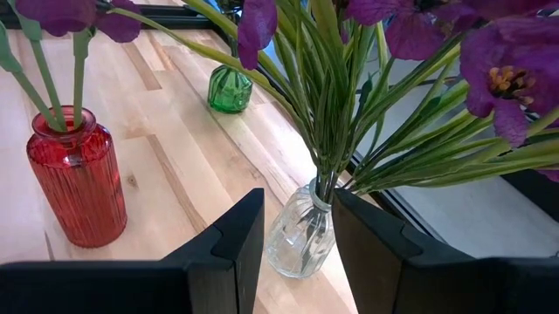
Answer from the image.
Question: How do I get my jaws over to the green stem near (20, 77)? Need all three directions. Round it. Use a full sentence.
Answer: To land the fingertips on the green stem near (20, 77), translate the gripper 6 inches to the left, 2 inches up and 2 inches forward.

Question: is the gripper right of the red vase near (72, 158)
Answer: Yes.

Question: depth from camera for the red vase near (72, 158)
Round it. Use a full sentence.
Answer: The z-distance from the camera to the red vase near (72, 158) is 8 inches.

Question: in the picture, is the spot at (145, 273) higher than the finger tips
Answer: No.

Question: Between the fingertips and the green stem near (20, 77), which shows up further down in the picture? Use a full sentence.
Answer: The fingertips are further down in the picture.

